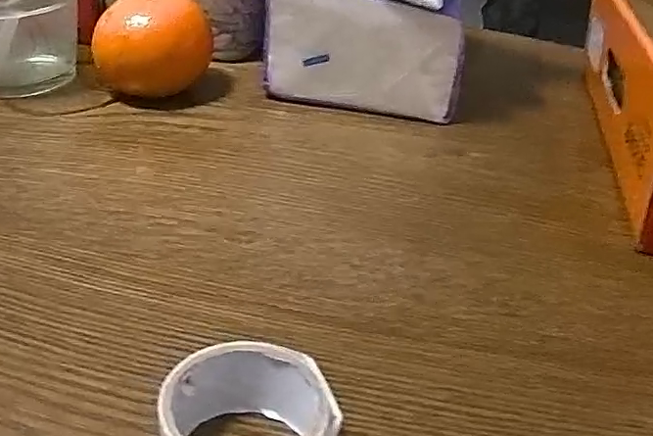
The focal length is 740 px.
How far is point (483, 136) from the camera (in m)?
0.36
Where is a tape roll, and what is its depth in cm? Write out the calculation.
Pixel: (221, 379)
Edges: (161, 434), (338, 434)
Span in pixels = 338 - 161 = 177 px
True span ≈ 4.4 cm
Depth = focal length * true span / span in pixels = 740 * 4.4 / 177 = 18.4 cm
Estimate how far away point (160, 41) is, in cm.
35.7
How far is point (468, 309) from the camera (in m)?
0.25
